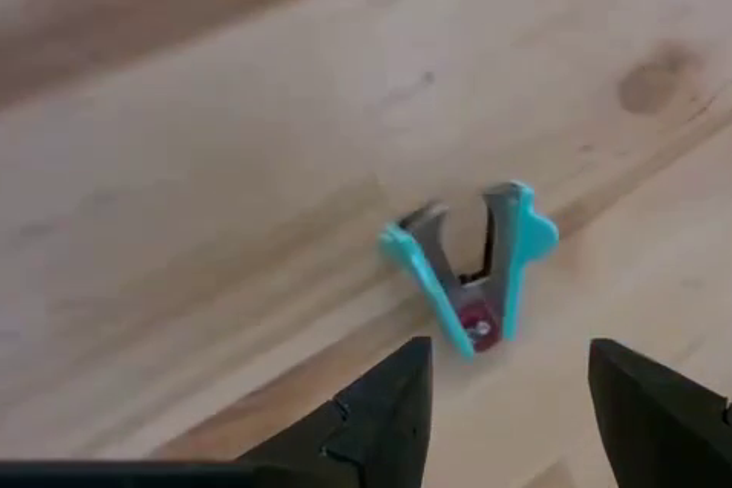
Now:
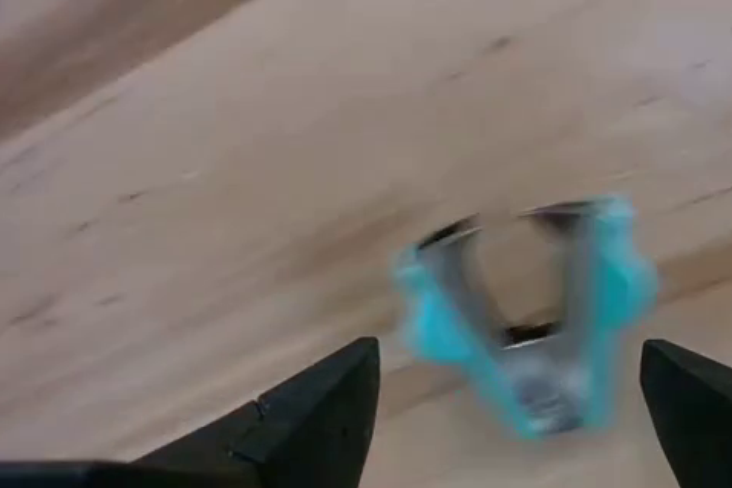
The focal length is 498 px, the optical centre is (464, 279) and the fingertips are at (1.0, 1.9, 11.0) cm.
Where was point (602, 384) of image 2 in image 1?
[516, 311]
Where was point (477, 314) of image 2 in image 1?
[441, 266]
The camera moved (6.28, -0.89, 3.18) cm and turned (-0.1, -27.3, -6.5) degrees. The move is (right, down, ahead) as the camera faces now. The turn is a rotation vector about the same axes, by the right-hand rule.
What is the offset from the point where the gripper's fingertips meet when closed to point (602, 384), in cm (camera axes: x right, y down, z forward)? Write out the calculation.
Same point in image 1: (516, 311)
Lens distortion: small
With the camera's turn undone = (516, 311) rotated by (0.1, 27.3, 6.5) degrees = (785, 338)
Shift in x = 785 − 602 = 183 px
Pixels from centre = 785 − 464 = 321 px
Depth = (focal length × move right − pixels from centre × move ahead) ÷ shift = (498 × 6.28 − 321 × 3.18) ÷ 183 = (3127.44 − 1020.78) ÷ 183 = 2106.66 ÷ 183 = 11.5 cm
Right of the camera = (x − centre x) × depth ÷ focal length = (602 − 464) × 11.5 ÷ 498 = 3.2 cm
Down from the camera = (y − centre y) × depth ÷ focal length = (384 − 279) × 11.5 ÷ 498 = 2.4 cm
From the fingertips = (right, down, depth) − fingertips = (3.2, 2.4, 11.5) − (1.0, 1.9, 11.0) = (2.2, 0.5, 0.5) cm
Between the fingers? maybe
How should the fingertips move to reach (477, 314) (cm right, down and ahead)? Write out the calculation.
Same point in image 1: (441, 266)
Lens distortion: small
With the camera's turn undone = (441, 266) rotated by (0.1, 27.3, 6.5) degrees = (694, 276)
Shift in x = 694 − 477 = 217 px
Pixels from centre = 694 − 464 = 230 px
Depth = (focal length × move right − pixels from centre × move ahead) ÷ shift = (498 × 6.28 − 230 × 3.18) ÷ 217 = (3127.44 − 731.4) ÷ 217 = 2396.04 ÷ 217 = 11.0 cm
Right of the camera = (x − centre x) × depth ÷ focal length = (477 − 464) × 11.0 ÷ 498 = 0.3 cm
Down from the camera = (y − centre y) × depth ÷ focal length = (314 − 279) × 11.0 ÷ 498 = 0.8 cm
From the fingertips = (right, down, depth) − fingertips = (0.3, 0.8, 11.0) − (1.0, 1.9, 11.0) = (-0.7, -1.1, 0.0) cm
Between the fingers? maybe
